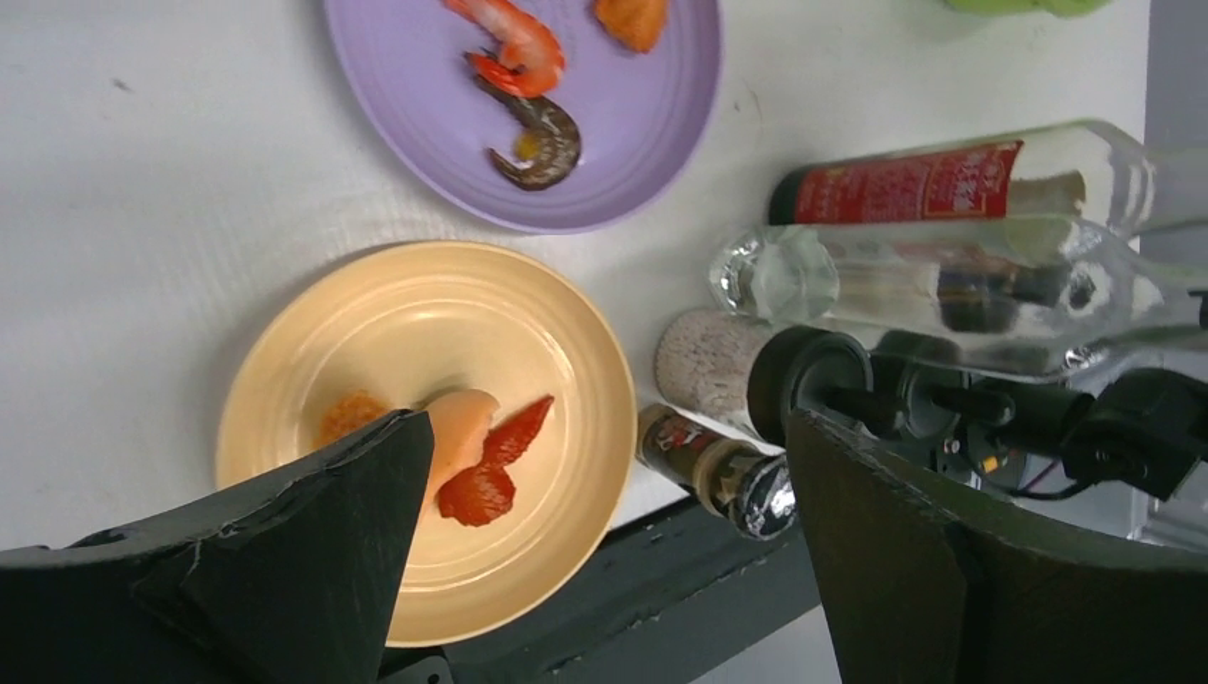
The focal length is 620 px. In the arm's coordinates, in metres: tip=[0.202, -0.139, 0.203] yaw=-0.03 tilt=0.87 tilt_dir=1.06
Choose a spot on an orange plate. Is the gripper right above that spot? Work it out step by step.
Orange plate: at (438, 317)
Going straight down, the gripper lands at: (435, 343)
Gap right in the image ≈ 0.001 m
Gap up in the image ≈ 0.012 m
Image right, in the arm's axes = (cos(yaw), sin(yaw)) = (cos(-0.03), sin(-0.03)) = (1.000, -0.030)
Image up, in the arm's axes = (-sin(yaw), cos(yaw)) = (0.030, 1.000)
Move = gap right × image right + gap up × image up = 0.001 × (1.000, -0.030) + 0.012 × (0.030, 1.000) = (0.001, 0.012) m
New position = tip + move = (0.202, -0.139) + (0.001, 0.012) = (0.203, -0.127) m
Distance to move = √(0.001² + 0.012²) = 0.012 m
Lined up (within 0.02 m)? 0.012 < 0.02, so yes
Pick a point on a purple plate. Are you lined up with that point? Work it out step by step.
Purple plate: at (636, 99)
Going straight down, the gripper lands at: (435, 343)
Gap right in the image ≈ 0.111 m
Gap up in the image ≈ 0.128 m
Image right, in the arm's axes = (cos(yaw), sin(yaw)) = (cos(-0.03), sin(-0.03)) = (1.000, -0.030)
Image up, in the arm's axes = (-sin(yaw), cos(yaw)) = (0.030, 1.000)
Move = gap right × image right + gap up × image up = 0.111 × (1.000, -0.030) + 0.128 × (0.030, 1.000) = (0.115, 0.125) m
New position = tip + move = (0.202, -0.139) + (0.115, 0.125) = (0.317, -0.014) m
Distance to move = √(0.115² + 0.125²) = 0.170 m
Lined up (within 0.02 m)? 0.170 ≥ 0.02, so no
